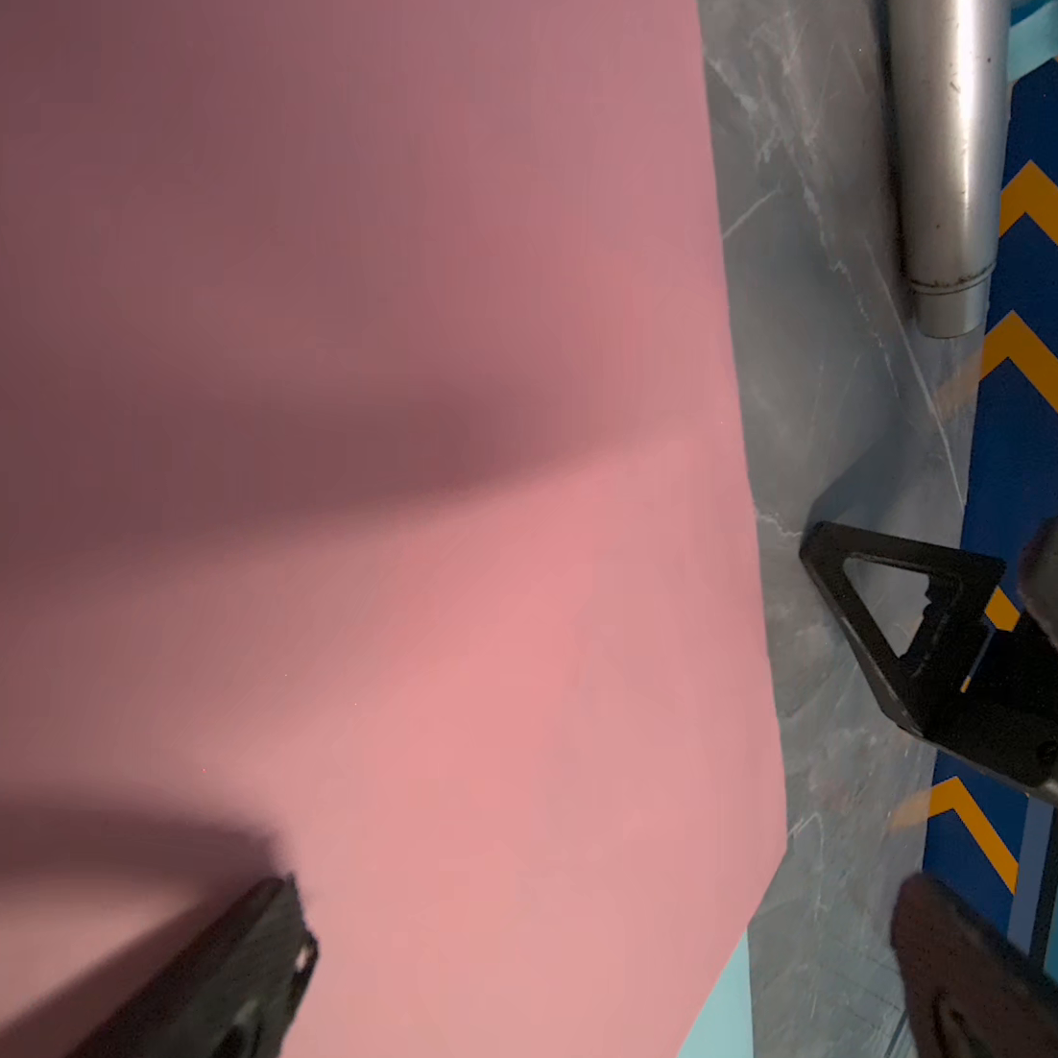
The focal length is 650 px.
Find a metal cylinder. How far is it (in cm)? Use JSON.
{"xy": [965, 237], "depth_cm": 22.9}
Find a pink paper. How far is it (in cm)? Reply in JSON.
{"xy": [235, 545], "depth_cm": 8.8}
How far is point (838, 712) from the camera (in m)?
0.280
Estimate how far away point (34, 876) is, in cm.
7.7
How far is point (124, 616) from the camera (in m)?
0.079
